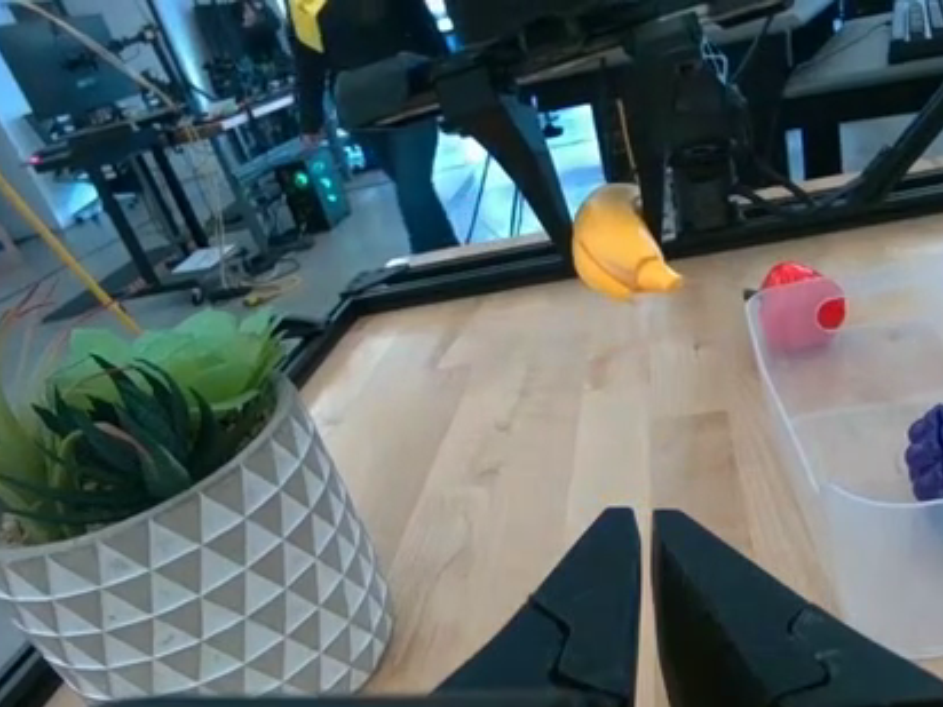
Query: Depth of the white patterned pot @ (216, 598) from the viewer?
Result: About 26.4 centimetres
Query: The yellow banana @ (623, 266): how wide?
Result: About 3.1 centimetres
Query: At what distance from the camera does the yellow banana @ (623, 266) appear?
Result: About 28.3 centimetres
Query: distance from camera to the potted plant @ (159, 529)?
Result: About 24.6 centimetres
